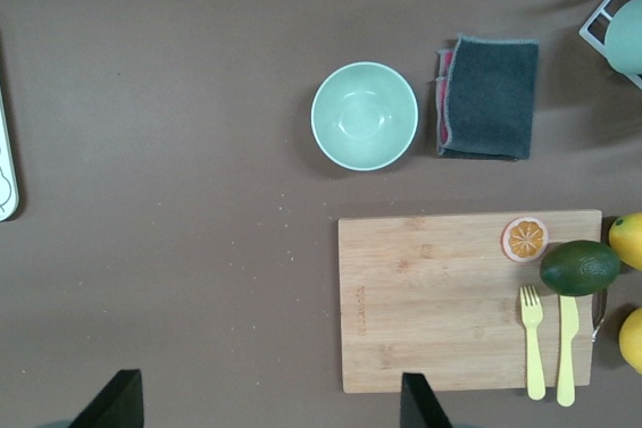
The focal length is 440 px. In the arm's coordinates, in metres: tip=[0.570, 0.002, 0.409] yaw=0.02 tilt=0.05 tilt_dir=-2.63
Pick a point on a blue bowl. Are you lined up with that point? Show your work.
Blue bowl: pixel (364, 105)
Where the gripper would land: (307, 225)
Error right in the image ~ 0.071 m
Error up in the image ~ 0.148 m
Image right, in the arm's axes = (cos(yaw), sin(yaw)) = (cos(0.02), sin(0.02)) = (1.000, 0.020)
Image up, in the arm's axes = (-sin(yaw), cos(yaw)) = (-0.020, 1.000)
Move = error right * image right + error up * image up = 0.071 * (1.000, 0.020) + 0.148 * (-0.020, 1.000) = (0.068, 0.149) m
Target = tip + move = (0.570, 0.002) + (0.068, 0.149) = (0.638, 0.151) m
Distance to move = sqrt(0.068**2 + 0.149**2) = 0.164 m
Lined up (within 0.02 m)? 0.164 >= 0.02, so no
